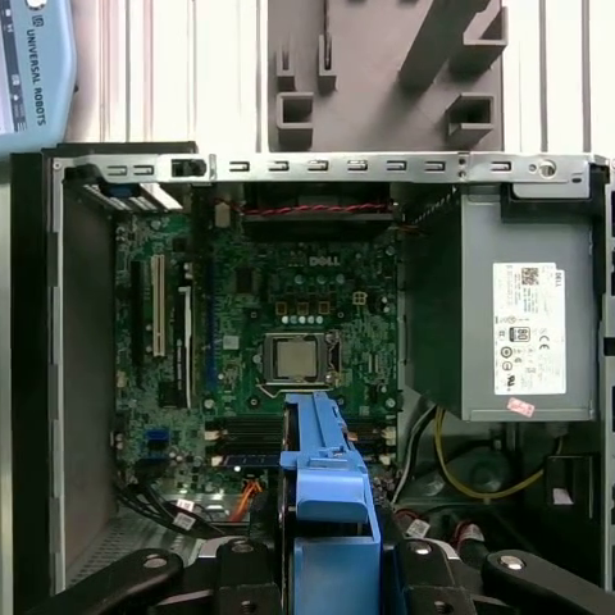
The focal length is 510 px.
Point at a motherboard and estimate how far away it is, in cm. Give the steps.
Position in the image: (235, 320)
Endpoints: (117, 348), (397, 346)
Span in the image = sqrt((397 - 117)^2 + (348 - 346)^2) = 280 px
True span ≈ 24.2 cm
Depth = focal length * true span / span in the image = 510 * 24.2 / 280 = 44.1 cm
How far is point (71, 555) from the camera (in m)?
0.308
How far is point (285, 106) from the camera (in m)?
0.419
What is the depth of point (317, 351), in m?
0.433
